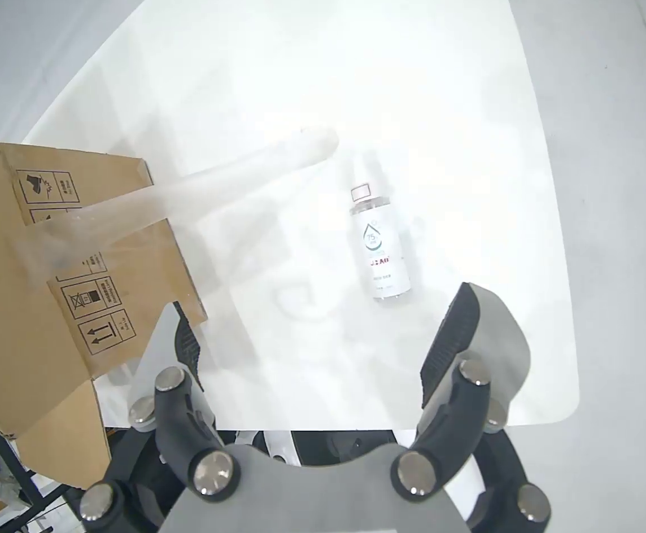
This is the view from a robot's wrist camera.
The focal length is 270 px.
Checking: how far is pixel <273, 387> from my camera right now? 390 mm
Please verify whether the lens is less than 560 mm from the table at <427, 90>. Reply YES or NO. YES
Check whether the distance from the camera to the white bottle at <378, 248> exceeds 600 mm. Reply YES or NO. NO
